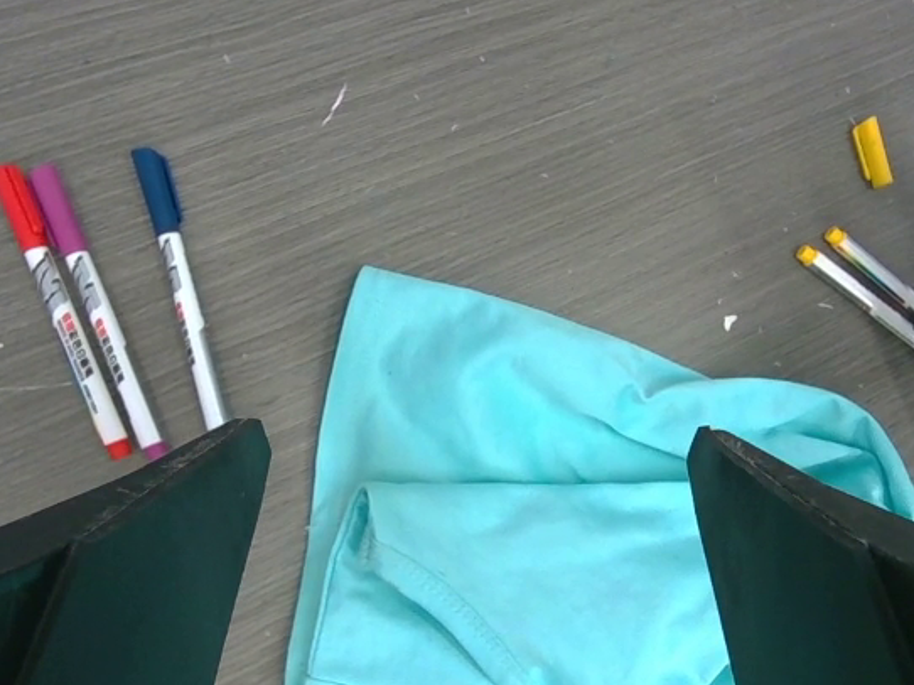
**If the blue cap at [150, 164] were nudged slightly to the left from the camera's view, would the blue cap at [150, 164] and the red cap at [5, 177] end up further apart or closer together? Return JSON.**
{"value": "closer together"}

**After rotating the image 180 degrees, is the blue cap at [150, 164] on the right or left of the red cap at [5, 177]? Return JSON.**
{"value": "left"}

